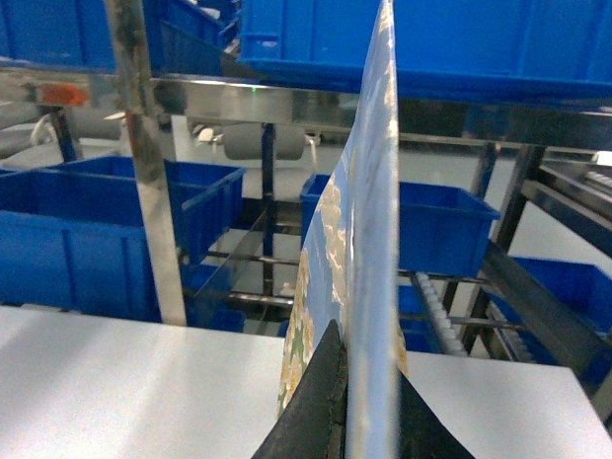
the table located at <108, 391> depth from viewpoint (inches):
18.8
the spot at <372, 376> or the spot at <13, 365> farther away:
spot at <13, 365>
dist the spot at <372, 376> to the table located at <108, 391> (inches):
20.1
the spot at <276, 68> depth (inches):
15.7
the spot at <133, 245> depth beyond the spot at <285, 25> (inches):
8.7
more distant: the spot at <301, 58> or the spot at <435, 319>:
spot at <435, 319>
